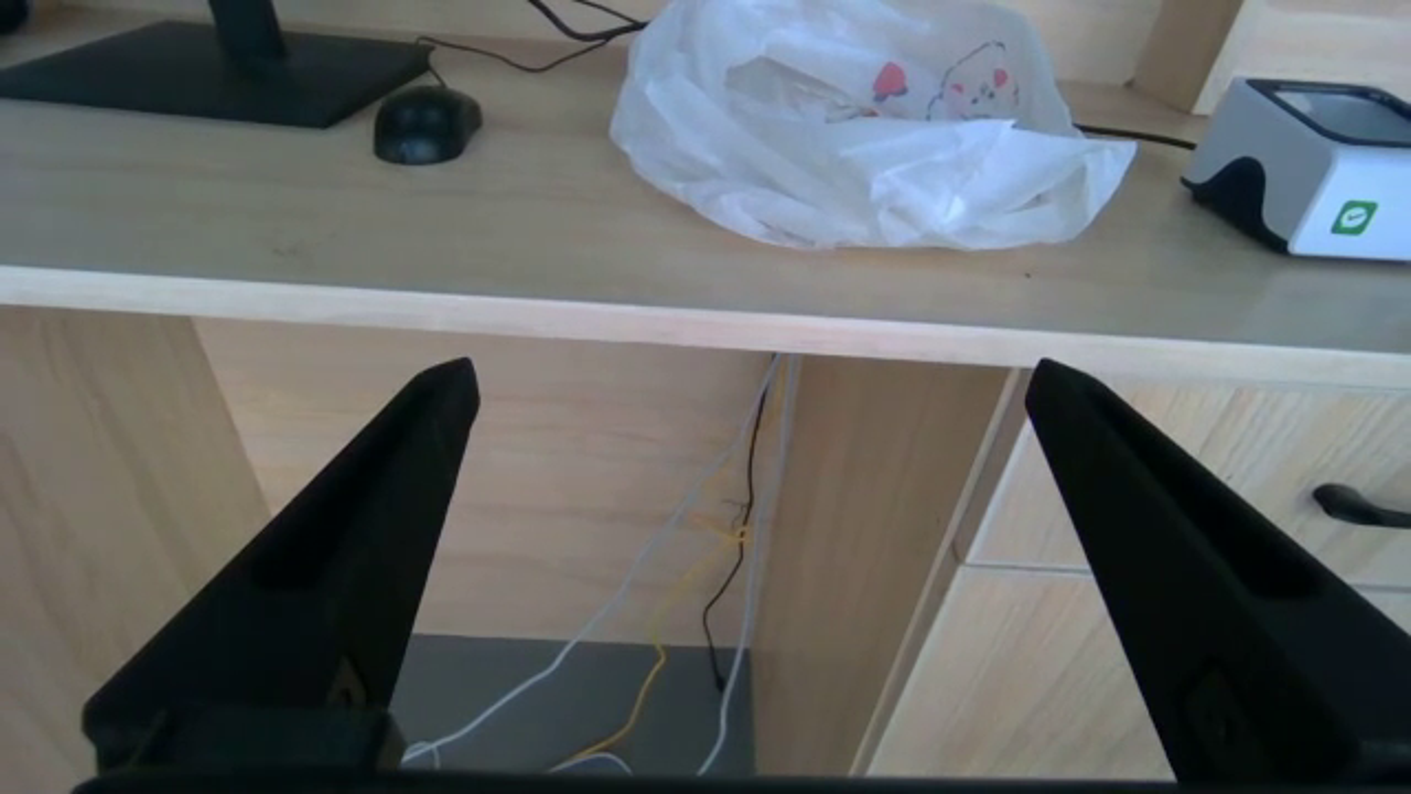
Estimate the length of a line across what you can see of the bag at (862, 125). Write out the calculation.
Actual size ≈ 23.9 cm
Edge pixels: (611, 125), (1072, 125)
Size in the image = 1072 - 611 = 461 px
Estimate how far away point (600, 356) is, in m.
0.816
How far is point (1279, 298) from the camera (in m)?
0.341
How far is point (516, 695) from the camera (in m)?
1.052
